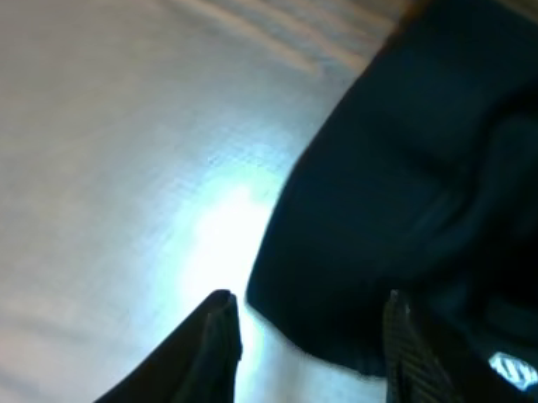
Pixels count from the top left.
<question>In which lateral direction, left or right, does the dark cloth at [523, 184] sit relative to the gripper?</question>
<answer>right</answer>
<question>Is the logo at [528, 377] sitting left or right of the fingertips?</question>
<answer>right</answer>
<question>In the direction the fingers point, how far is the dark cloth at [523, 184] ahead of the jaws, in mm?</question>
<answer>104 millimetres</answer>
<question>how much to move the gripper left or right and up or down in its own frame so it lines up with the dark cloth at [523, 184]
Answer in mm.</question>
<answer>94 millimetres to the right, 30 millimetres down</answer>
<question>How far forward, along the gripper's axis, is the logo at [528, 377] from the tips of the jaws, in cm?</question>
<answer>5.6 centimetres</answer>
